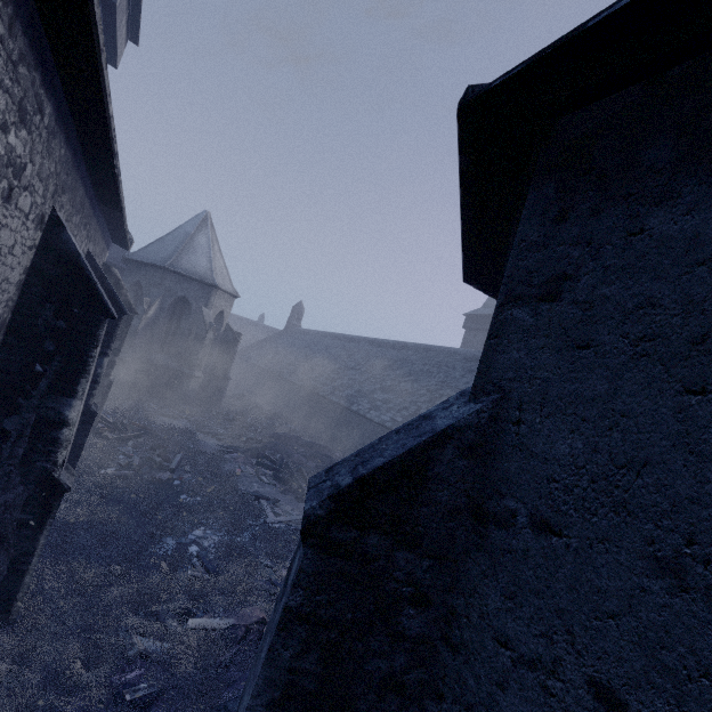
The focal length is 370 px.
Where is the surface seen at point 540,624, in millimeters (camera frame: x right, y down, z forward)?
(993, 1447, 1965)

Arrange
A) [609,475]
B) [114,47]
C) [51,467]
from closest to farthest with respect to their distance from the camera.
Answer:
[609,475]
[51,467]
[114,47]

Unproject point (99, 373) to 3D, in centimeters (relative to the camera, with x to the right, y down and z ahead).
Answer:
(-614, 43, 882)

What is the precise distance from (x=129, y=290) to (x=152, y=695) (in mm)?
20471

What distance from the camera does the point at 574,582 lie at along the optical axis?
6.20 feet

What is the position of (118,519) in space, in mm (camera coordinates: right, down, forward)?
(-5376, 3705, 8334)

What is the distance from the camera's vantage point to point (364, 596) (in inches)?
93.2

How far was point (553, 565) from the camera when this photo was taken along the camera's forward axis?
1.99m

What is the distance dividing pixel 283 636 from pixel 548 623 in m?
1.55

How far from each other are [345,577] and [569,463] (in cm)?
154

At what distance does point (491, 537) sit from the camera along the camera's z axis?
232cm

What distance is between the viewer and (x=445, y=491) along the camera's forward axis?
2453mm

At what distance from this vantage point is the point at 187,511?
9.80m

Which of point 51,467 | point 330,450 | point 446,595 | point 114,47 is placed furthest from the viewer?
point 330,450

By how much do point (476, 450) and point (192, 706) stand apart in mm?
5390

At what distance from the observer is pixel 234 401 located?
29.5 metres

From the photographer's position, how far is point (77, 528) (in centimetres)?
746

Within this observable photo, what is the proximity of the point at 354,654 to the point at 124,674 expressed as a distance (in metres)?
4.97

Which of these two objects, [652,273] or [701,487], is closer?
[701,487]

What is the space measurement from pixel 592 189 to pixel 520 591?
8.42ft

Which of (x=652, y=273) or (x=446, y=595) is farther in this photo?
(x=446, y=595)

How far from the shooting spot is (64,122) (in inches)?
162
